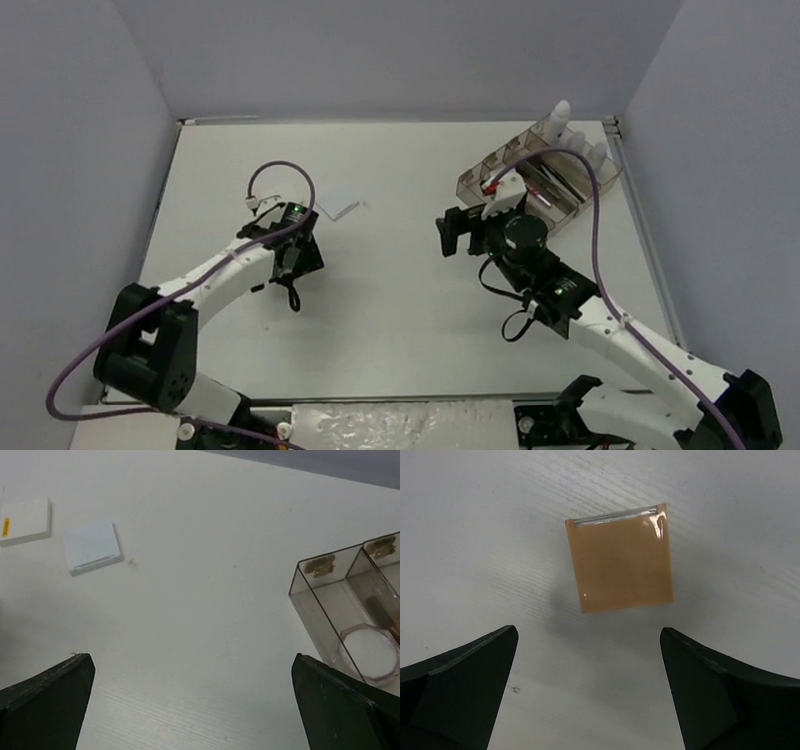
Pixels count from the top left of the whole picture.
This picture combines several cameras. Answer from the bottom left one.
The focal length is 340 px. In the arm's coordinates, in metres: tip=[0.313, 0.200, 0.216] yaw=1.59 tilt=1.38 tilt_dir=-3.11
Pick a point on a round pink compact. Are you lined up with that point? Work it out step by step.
Round pink compact: at (371, 652)
Where the gripper would land if lowered vertically: (209, 742)
Gap right in the image ≈ 0.171 m
Gap up in the image ≈ 0.080 m
Image right, in the arm's axes = (cos(yaw), sin(yaw)) = (cos(1.59), sin(1.59)) = (-0.019, 1.000)
Image up, in the arm's axes = (-sin(yaw), cos(yaw)) = (-1.000, -0.019)
Move = gap right * image right + gap up * image up = 0.171 * (-0.019, 1.000) + 0.080 * (-1.000, -0.019) = (-0.083, 0.169) m
Goal = tip + move = (0.313, 0.200) + (-0.083, 0.169) = (0.230, 0.369) m
Length of the move = sqrt((-0.083)^2 + 0.169^2) = 0.188 m
Lined up (within 0.02 m)? 0.188 >= 0.02, so no
